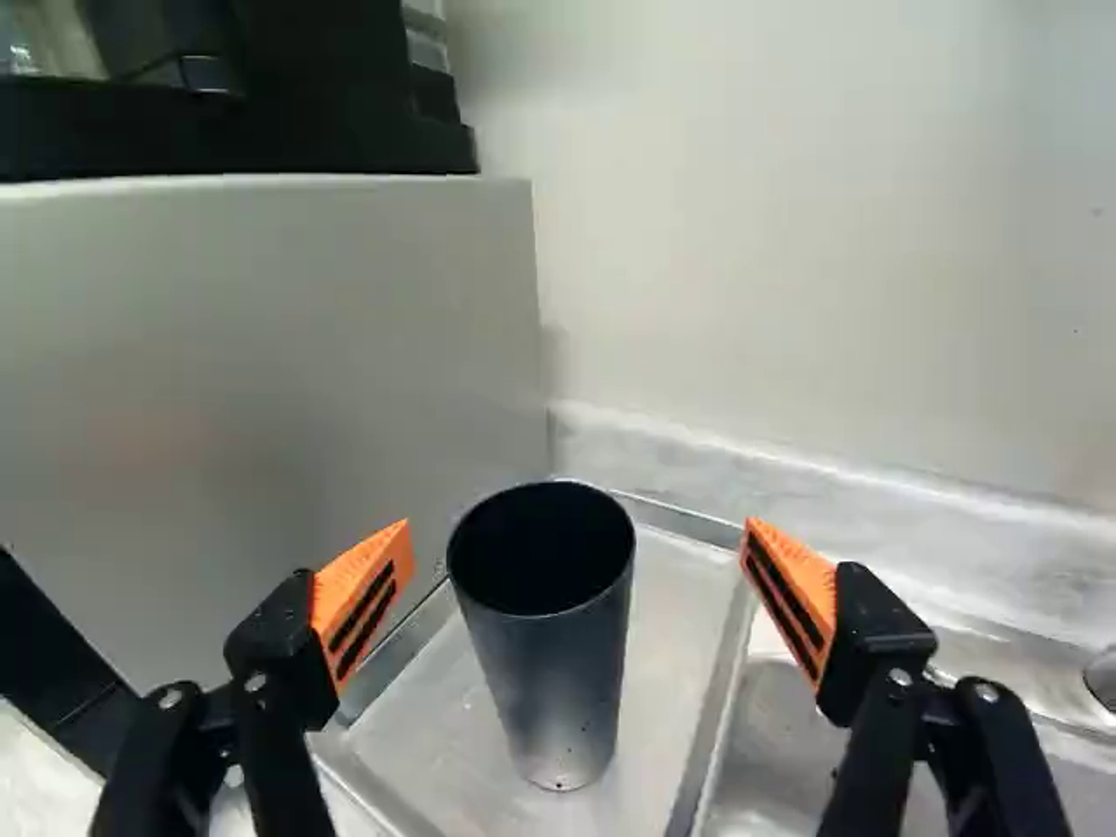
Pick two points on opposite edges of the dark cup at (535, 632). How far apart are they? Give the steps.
True size ≈ 17.4 cm
Edges: (526, 776), (545, 483)
Size in the image = √((545 − 526)² + (776 − 483)²) = 294 px
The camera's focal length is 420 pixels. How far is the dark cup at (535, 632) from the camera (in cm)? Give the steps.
Depth = focal length × true size ÷ size in the image = 420 × 17.4 ÷ 294 = 24.9 cm
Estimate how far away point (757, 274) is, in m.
0.35
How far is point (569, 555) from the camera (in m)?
0.24
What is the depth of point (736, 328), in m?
0.38
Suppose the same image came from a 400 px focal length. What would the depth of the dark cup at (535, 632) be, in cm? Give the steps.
Depth = focal length × true size ÷ size in the image = 400 × 17.4 ÷ 294 = 23.7 cm
